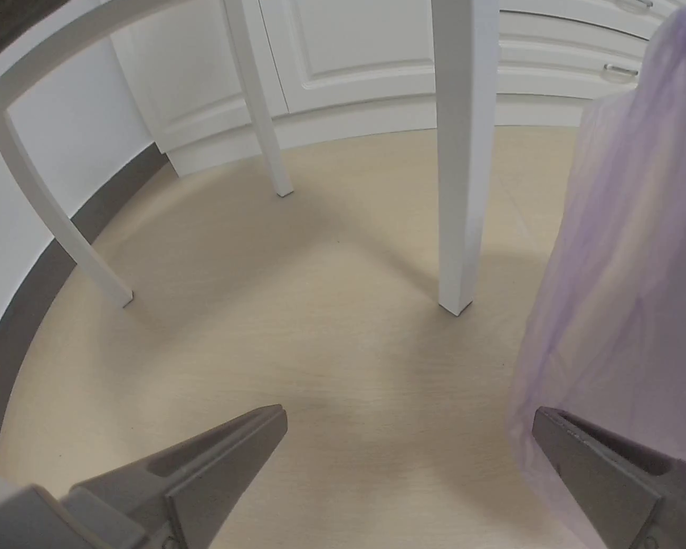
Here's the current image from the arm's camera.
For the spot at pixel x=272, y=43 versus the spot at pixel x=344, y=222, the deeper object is the spot at pixel x=272, y=43.
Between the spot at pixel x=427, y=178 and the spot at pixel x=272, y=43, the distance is 0.443 m.
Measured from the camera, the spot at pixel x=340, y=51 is 0.476 m away.
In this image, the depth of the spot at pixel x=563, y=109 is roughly 0.459 m.
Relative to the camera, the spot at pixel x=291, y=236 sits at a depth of 0.399 m.
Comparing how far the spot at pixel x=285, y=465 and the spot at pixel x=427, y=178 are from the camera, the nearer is the spot at pixel x=285, y=465.
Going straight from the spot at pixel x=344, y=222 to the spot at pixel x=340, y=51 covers 0.393 m.
